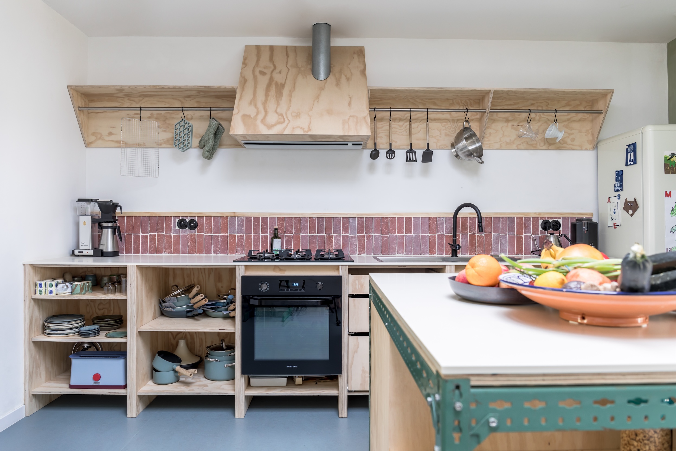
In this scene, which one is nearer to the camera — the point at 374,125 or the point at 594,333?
the point at 594,333

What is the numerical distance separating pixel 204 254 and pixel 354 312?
124 cm

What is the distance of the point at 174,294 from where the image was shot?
9.03 feet

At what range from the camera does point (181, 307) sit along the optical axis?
103 inches

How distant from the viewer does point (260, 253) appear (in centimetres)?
271

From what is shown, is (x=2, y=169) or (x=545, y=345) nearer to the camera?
(x=545, y=345)

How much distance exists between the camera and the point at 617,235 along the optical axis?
2.84m

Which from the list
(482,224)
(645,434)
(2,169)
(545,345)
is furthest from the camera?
(482,224)

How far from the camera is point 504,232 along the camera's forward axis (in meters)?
3.08

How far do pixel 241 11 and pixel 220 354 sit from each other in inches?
86.2

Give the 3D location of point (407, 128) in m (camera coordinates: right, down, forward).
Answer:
(0.51, -0.72, 3.09)

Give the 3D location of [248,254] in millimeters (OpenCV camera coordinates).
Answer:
(-582, 191, 2719)

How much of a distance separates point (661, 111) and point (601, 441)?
302 cm

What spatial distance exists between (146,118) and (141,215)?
0.72 meters

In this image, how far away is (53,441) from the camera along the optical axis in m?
2.13

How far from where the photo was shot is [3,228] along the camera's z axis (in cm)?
225

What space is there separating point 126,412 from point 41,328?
73 cm

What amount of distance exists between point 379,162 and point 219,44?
148cm

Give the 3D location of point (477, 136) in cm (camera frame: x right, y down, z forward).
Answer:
(100, -64, 297)

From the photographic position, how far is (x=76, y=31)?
2936 millimetres

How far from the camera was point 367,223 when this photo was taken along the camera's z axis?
10.0 ft

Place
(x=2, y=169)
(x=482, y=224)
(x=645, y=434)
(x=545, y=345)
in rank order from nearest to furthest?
(x=545, y=345)
(x=645, y=434)
(x=2, y=169)
(x=482, y=224)

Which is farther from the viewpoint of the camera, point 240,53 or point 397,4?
point 240,53
